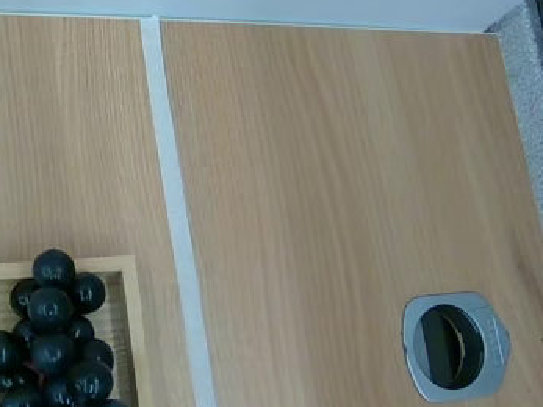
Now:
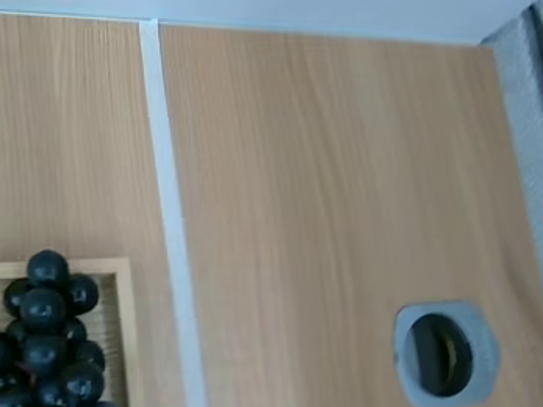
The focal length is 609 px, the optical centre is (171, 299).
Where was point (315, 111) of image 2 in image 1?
[318, 105]
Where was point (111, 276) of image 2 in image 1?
[117, 274]
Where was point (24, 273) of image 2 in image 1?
[30, 273]
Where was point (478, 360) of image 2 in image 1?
[488, 351]
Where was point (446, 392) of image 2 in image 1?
[457, 384]
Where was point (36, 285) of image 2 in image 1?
[43, 285]
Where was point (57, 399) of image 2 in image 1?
[65, 399]
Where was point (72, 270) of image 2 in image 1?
[78, 268]
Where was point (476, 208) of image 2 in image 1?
[483, 198]
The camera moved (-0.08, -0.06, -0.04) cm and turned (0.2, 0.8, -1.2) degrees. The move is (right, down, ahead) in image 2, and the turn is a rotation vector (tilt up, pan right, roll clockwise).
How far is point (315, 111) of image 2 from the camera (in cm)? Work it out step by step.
In image 1: (318, 105)
Lens distortion: small
Corrected for the turn = (318, 105) rotated by (-0.2, -0.8, 1.2) degrees = (313, 111)
Parallax in x = 313 − 315 = -2 px, too small to triangulate
Depth by eye ≈ 40.0 cm
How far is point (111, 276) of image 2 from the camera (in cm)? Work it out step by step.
In image 1: (117, 274)
Lens distortion: small
Corrected for the turn = (117, 274) rotated by (-0.2, -0.8, 1.2) degrees = (109, 275)
Parallax in x = 109 − 111 = -2 px, too small to triangulate
Depth by eye ≈ 32.5 cm
